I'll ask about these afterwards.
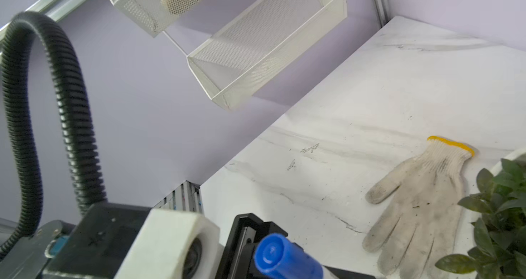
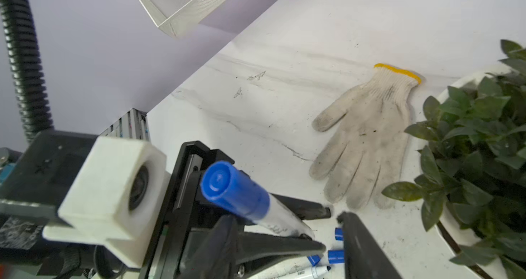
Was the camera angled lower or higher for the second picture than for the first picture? lower
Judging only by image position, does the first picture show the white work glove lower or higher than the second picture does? lower
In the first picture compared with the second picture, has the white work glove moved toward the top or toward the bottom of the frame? toward the bottom
